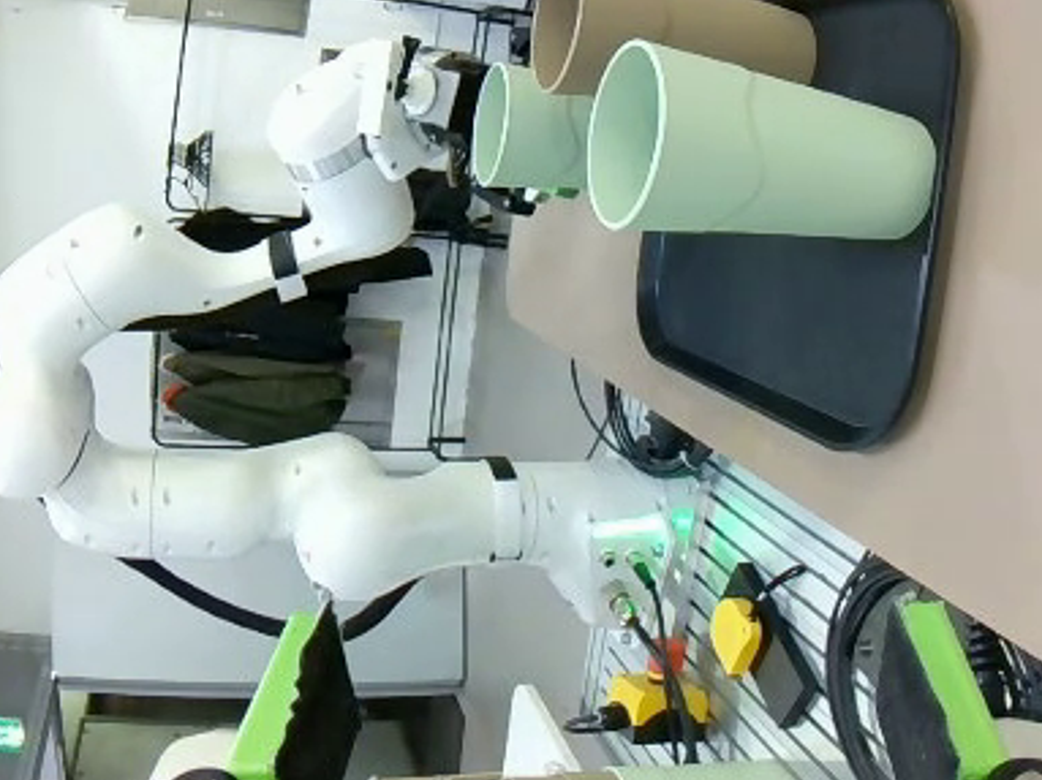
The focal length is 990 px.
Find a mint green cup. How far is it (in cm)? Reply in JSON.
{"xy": [703, 145], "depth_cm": 40.9}
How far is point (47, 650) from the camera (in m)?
3.954
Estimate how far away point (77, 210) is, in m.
3.743
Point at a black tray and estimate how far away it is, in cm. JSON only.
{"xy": [806, 330], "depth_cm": 57.7}
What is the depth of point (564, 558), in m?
1.001
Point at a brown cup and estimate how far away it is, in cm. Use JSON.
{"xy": [599, 4], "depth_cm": 50.8}
